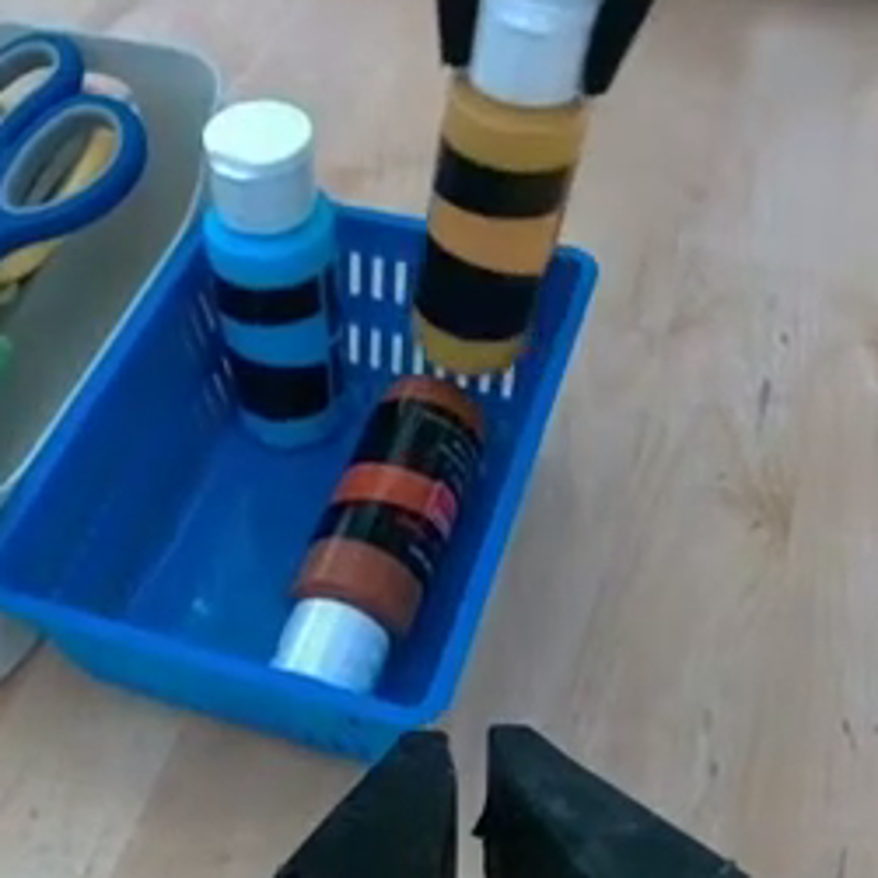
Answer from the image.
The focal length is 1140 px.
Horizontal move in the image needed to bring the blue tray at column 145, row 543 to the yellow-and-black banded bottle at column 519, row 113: right.
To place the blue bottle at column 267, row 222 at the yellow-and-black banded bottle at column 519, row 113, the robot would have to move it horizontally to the right in the image.
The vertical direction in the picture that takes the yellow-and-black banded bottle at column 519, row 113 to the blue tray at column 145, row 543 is down.
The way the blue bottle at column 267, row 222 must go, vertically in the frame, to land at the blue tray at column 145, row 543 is down.
